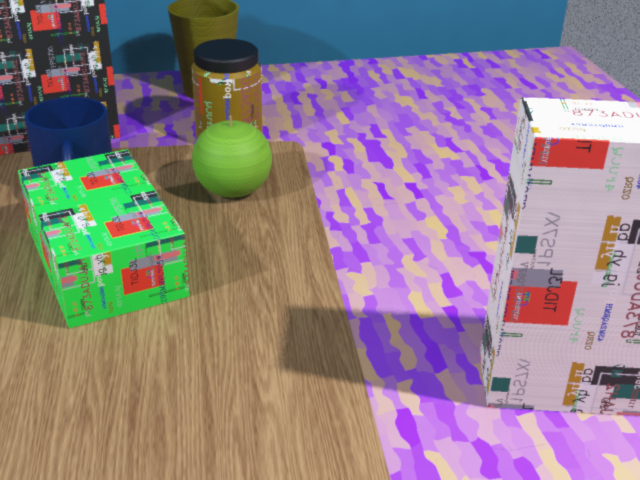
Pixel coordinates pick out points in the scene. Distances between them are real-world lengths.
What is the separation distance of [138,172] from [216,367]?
22.3 centimetres

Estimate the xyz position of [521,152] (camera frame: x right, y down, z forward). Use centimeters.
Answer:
(13.1, -5.7, 55.4)

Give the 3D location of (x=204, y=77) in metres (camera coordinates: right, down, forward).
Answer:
(-0.126, -0.177, 0.930)

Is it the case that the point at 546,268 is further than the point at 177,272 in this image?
No

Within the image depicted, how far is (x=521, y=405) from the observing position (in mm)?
633

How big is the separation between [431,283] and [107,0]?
2.178ft

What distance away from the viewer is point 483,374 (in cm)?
66.2

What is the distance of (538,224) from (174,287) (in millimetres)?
326

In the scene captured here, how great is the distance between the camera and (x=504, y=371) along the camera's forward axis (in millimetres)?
617

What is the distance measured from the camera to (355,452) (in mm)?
597

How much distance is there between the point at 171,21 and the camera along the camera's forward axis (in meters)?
1.049

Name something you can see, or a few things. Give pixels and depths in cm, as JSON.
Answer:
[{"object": "jar", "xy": [226, 83], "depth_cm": 92.7}]

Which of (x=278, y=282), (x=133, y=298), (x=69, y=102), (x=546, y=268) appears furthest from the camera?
(x=69, y=102)

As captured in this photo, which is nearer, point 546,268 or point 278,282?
point 546,268

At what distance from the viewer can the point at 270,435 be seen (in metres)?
0.608

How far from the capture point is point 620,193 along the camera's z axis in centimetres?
53.2

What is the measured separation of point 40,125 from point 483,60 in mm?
646

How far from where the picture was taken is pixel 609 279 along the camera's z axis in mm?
568
